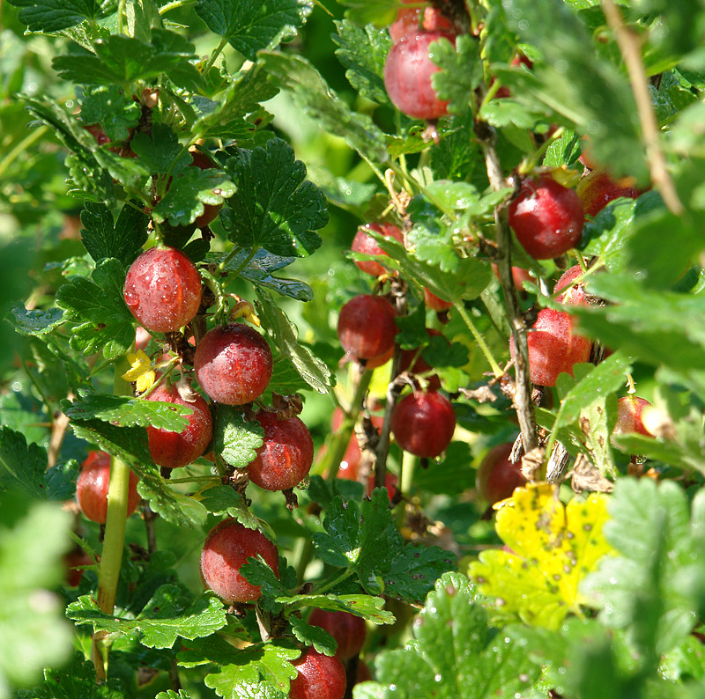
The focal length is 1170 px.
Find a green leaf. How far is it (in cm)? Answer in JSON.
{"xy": [158, 616], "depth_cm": 29.4}
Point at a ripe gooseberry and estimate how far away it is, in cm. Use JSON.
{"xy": [162, 290], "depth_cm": 26.6}
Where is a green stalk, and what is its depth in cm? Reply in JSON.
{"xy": [111, 536], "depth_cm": 29.8}
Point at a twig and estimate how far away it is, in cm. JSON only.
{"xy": [509, 297], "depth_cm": 26.2}
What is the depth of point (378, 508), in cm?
29.9
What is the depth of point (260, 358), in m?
0.274
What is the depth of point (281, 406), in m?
0.296
